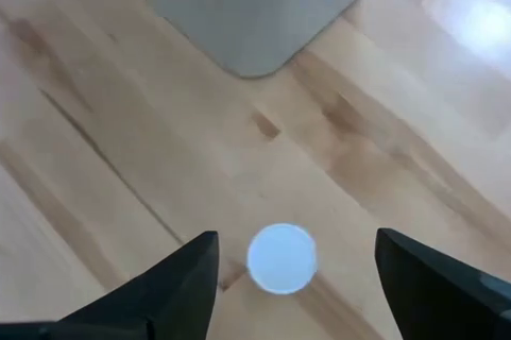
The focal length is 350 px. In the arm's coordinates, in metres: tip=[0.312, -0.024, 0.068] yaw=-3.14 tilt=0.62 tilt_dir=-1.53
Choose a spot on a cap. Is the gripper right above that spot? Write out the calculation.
Cap: pixel (282, 258)
Spot straight below the gripper: (302, 253)
Error right in the image ~ -0.007 m
Error up in the image ~ -0.002 m
Image right, in the arm's axes = (cos(yaw), sin(yaw)) = (cos(-3.14), sin(-3.14)) = (-1.000, -0.002)
Image up, in the arm's axes = (-sin(yaw), cos(yaw)) = (0.002, -1.000)
Move = error right * image right + error up * image up = -0.007 * (-1.000, -0.002) + (-0.002) * (0.002, -1.000) = (0.007, 0.002) m
Target = tip + move = (0.312, -0.024) + (0.007, 0.002) = (0.319, -0.022) m
Distance to move = sqrt(0.007**2 + 0.002**2) = 0.007 m
Lined up (within 0.02 m)? 0.007 < 0.02, so yes
